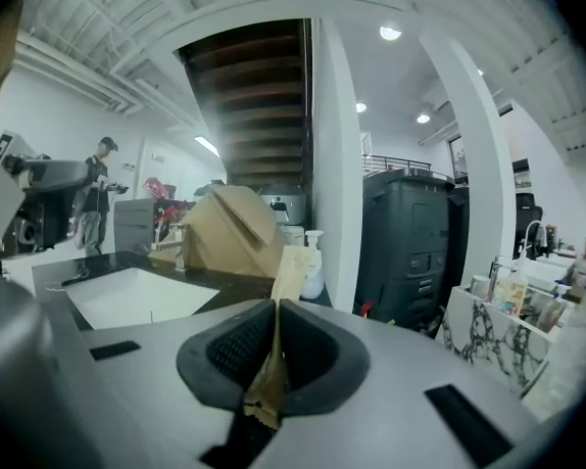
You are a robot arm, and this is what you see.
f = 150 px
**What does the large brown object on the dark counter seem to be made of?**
It seems to be made of cardboard or stiff brown paper.

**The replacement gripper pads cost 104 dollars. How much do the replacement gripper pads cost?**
104 dollars

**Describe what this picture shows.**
A gripper holds a thin tan object in a white-walled room with a dark counter, a staircase overhead, a large dark bin, a sink area on the right and a person in a cap standing on the left.

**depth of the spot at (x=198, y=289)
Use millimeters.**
392

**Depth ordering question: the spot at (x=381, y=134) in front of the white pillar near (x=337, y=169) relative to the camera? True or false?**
false

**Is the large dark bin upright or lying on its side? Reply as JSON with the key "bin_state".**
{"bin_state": "upright"}

